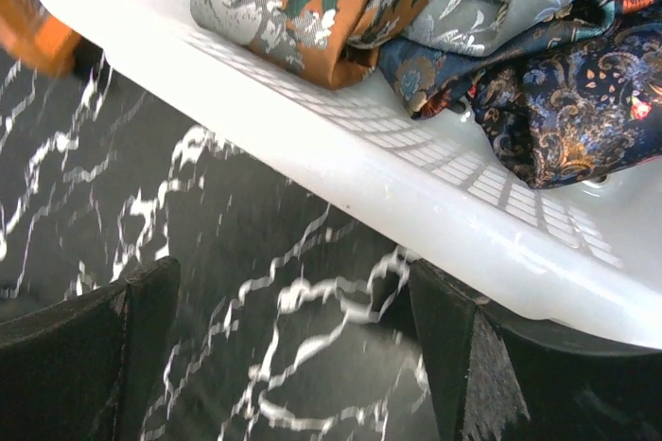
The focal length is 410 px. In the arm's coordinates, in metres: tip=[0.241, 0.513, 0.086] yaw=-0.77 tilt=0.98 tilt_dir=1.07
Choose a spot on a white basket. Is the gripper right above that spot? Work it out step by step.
White basket: at (587, 254)
Going straight down, the gripper lands at: (344, 258)
Offset right in the image ≈ 0.086 m
Offset up in the image ≈ 0.006 m
Image right, in the arm's axes = (cos(yaw), sin(yaw)) = (cos(-0.77), sin(-0.77)) = (0.718, -0.696)
Image up, in the arm's axes = (-sin(yaw), cos(yaw)) = (0.696, 0.718)
Move = offset right × image right + offset up × image up = 0.086 × (0.718, -0.696) + 0.006 × (0.696, 0.718) = (0.066, -0.056) m
New position = tip + move = (0.241, 0.513) + (0.066, -0.056) = (0.307, 0.457) m
Length of the move = √(0.066² + (-0.056)²) = 0.087 m
Lined up (within 0.02 m)? 0.087 ≥ 0.02, so no
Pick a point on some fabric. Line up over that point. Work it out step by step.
Fabric: at (601, 105)
Going straight down, the gripper lands at: (344, 258)
Offset right in the image ≈ 0.102 m
Offset up in the image ≈ 0.051 m
Image right, in the arm's axes = (cos(yaw), sin(yaw)) = (cos(-0.77), sin(-0.77)) = (0.718, -0.696)
Image up, in the arm's axes = (-sin(yaw), cos(yaw)) = (0.696, 0.718)
Move = offset right × image right + offset up × image up = 0.102 × (0.718, -0.696) + 0.051 × (0.696, 0.718) = (0.109, -0.034) m
New position = tip + move = (0.241, 0.513) + (0.109, -0.034) = (0.350, 0.479) m
Length of the move = √(0.109² + (-0.034)²) = 0.114 m
Lined up before the move (within 0.02 m)? 0.114 ≥ 0.02, so no
